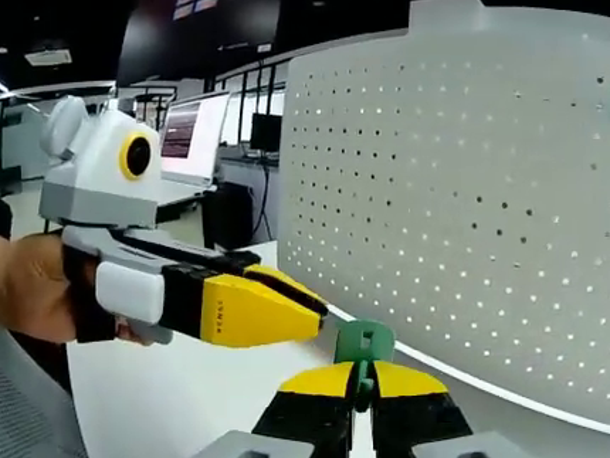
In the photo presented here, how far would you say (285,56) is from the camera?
4.783 metres

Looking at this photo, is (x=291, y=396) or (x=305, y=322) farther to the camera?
(x=305, y=322)

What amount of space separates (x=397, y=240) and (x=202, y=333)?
0.258m

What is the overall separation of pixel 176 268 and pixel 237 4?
0.669 meters

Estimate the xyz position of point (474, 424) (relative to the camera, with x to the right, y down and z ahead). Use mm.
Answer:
(157, 199, 216)

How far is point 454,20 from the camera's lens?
2.064 metres

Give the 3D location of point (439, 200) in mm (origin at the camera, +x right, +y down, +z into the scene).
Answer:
(133, -28, 277)

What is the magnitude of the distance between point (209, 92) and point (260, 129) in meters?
2.094

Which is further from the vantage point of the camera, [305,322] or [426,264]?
[426,264]

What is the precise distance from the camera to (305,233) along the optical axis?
0.454 metres

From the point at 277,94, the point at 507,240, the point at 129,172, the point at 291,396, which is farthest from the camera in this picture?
the point at 277,94

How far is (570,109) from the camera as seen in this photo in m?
0.158

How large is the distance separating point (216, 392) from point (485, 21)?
314.9cm

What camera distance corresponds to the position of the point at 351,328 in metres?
0.126

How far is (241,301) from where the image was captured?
116 mm

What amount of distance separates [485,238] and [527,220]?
1.77 inches

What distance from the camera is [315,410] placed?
0.071 m

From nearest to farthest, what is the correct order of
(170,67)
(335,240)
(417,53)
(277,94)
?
(417,53), (335,240), (170,67), (277,94)

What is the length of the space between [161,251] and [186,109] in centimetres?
78.9

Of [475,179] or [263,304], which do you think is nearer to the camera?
[263,304]

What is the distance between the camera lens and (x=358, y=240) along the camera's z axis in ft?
1.223

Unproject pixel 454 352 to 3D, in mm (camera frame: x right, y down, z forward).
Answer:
(162, 141, 286)

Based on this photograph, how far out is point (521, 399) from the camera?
224mm
